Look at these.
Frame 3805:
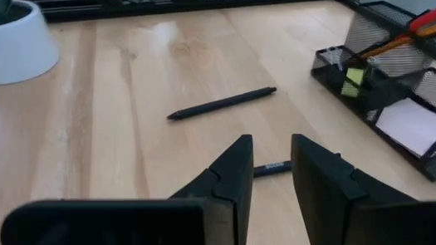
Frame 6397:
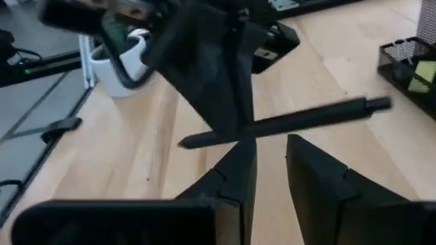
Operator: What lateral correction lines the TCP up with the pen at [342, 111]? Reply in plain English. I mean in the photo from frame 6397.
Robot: It's 1.3 inches right.
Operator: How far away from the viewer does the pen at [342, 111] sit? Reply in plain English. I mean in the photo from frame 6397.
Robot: Close to 4.6 inches.
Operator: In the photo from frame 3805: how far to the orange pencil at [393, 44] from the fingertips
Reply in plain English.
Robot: approx 11.5 inches
